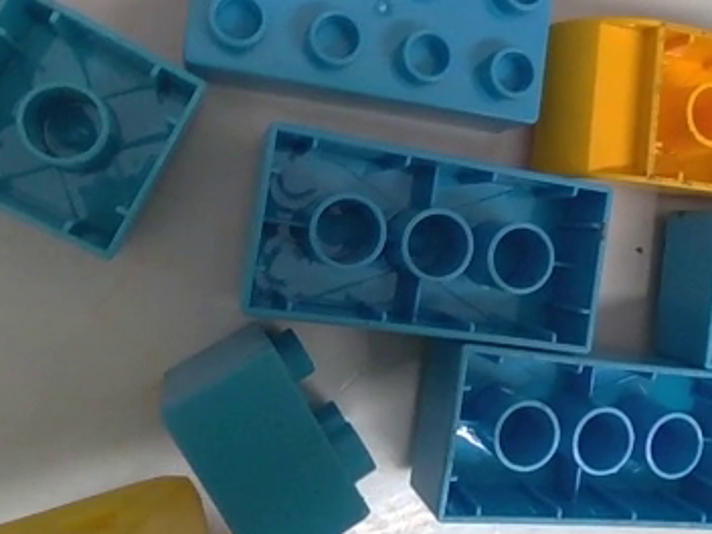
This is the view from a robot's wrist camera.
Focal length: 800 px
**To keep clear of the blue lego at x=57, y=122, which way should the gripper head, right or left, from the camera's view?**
right

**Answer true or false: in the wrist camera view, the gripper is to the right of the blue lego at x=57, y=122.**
true

